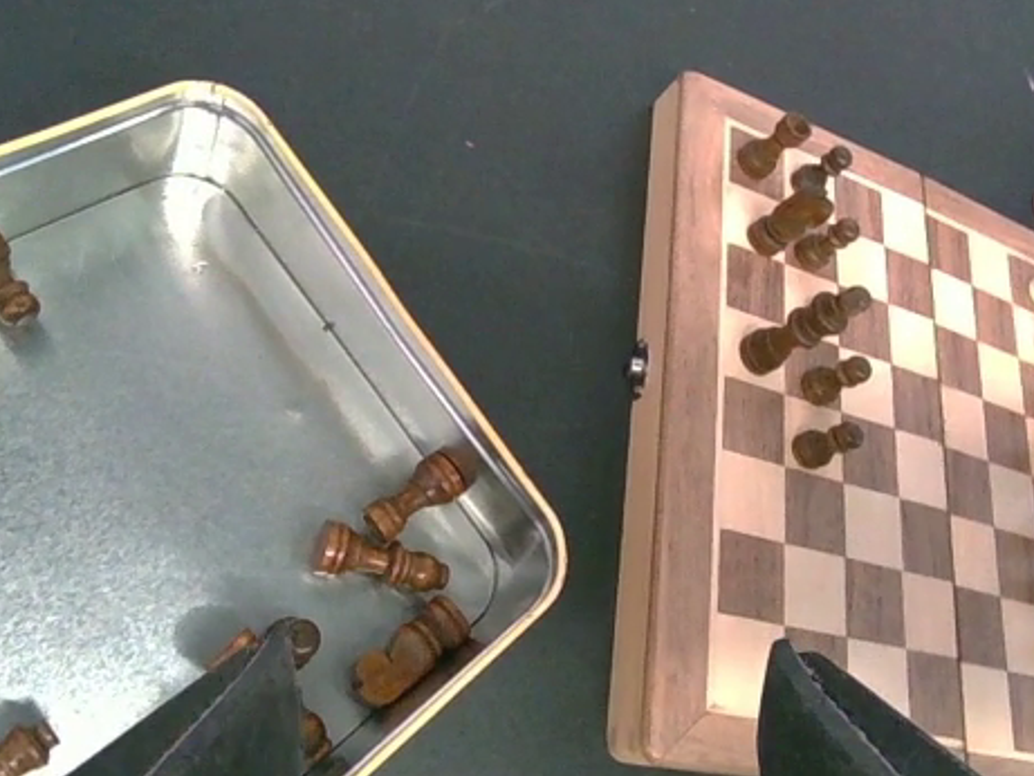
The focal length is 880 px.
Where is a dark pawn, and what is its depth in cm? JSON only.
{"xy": [817, 447], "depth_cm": 34.0}
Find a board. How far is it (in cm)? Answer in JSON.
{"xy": [900, 559], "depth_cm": 35.4}
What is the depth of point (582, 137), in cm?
38.4
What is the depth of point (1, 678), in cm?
23.1
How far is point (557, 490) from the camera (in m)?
0.325
